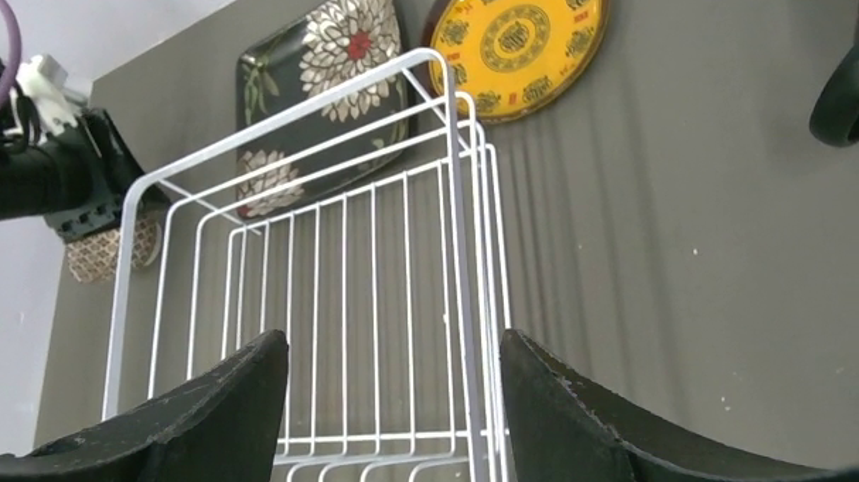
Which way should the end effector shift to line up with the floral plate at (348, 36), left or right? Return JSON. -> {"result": "left"}
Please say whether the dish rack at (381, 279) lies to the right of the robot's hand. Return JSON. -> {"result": false}
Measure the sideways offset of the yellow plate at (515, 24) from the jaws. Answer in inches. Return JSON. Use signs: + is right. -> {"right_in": 3.4}
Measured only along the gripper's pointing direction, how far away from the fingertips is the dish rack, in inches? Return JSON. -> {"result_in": 7.7}
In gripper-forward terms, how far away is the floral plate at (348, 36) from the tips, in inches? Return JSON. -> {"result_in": 16.7}
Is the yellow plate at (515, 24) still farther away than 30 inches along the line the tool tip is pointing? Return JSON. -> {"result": false}
